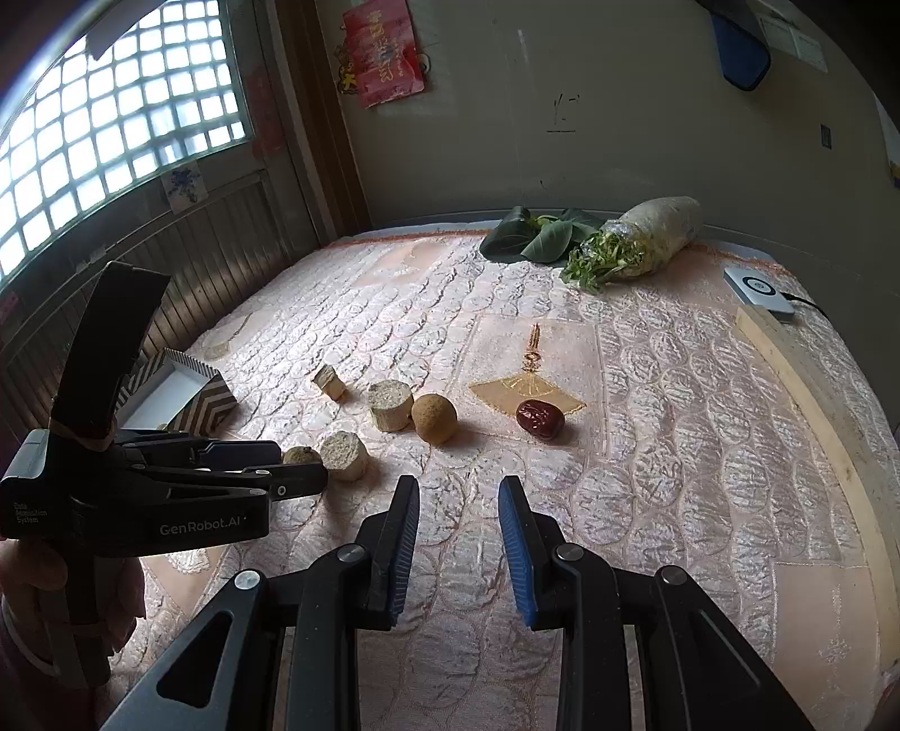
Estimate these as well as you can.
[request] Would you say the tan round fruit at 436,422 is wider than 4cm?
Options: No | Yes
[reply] No
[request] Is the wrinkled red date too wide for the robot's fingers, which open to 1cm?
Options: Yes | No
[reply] Yes
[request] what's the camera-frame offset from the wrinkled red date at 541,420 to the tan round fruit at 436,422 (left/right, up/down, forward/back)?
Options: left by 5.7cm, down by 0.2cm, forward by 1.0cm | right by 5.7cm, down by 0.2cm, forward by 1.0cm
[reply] left by 5.7cm, down by 0.2cm, forward by 1.0cm
